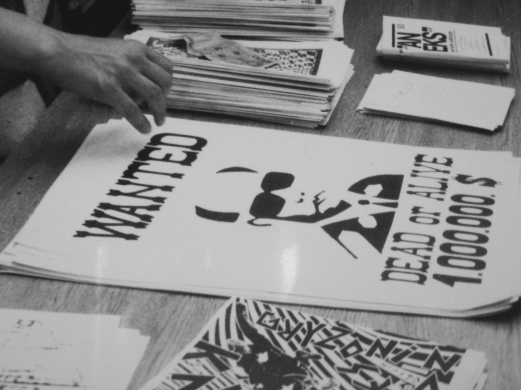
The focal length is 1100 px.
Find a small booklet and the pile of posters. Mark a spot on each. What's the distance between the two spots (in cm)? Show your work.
Small booklet: at (437, 100), depth ≈ 143.2 cm
Pile of posters: at (254, 77), depth ≈ 141.4 cm
Difference across the image ≈ 24.1 cm
Depth difference = 143.2 − 141.4 = 1.8 cm
Distance = √(difference across the image² + depth difference²) = √(24.1² + 1.8²) = 24.2 cm
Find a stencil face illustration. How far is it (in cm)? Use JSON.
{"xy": [319, 206], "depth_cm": 121.0}
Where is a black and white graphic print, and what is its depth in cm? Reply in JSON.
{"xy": [273, 55], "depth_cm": 149.2}
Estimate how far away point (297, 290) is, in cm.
110.7
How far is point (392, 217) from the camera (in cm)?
119.4
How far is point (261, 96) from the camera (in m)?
1.398
